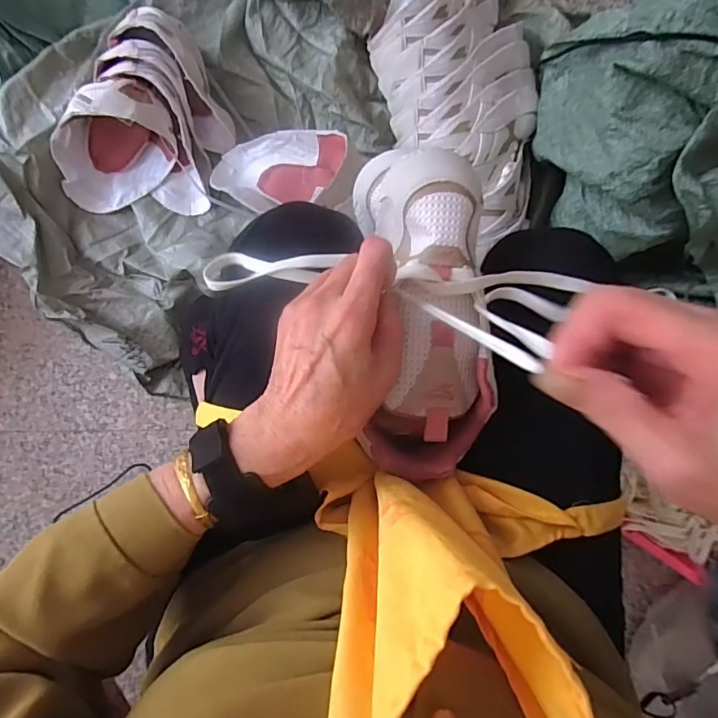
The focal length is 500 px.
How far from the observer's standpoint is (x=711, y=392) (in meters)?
0.209

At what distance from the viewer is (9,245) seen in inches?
24.36

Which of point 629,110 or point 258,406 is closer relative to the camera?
point 258,406

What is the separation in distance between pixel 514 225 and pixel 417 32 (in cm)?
26.8

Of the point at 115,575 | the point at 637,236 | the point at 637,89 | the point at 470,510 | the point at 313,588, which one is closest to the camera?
the point at 115,575

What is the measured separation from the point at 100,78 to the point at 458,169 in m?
0.518

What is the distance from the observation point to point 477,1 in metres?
0.645

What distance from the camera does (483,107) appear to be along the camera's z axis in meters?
0.626

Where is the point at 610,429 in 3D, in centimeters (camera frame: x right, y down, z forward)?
(10.6, 3.0, 22.0)

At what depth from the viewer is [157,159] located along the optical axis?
2.232ft

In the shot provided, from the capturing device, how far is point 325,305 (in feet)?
0.923

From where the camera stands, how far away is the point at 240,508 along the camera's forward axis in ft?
1.151

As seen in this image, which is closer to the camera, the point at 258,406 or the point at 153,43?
the point at 258,406

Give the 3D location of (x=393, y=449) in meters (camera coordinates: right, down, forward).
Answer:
(0.023, 0.064, 0.357)

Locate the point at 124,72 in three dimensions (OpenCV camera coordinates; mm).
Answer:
(-295, -360, 595)

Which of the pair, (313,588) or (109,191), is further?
(109,191)

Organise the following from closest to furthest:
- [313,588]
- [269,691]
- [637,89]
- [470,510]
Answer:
[269,691] → [313,588] → [470,510] → [637,89]

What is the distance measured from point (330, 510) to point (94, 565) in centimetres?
14.7

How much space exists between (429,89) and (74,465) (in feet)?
2.347

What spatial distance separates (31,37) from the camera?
63.8 cm

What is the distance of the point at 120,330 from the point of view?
2.220ft

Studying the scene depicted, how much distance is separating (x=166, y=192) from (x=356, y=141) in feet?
0.939

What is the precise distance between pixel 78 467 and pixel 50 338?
0.639 feet
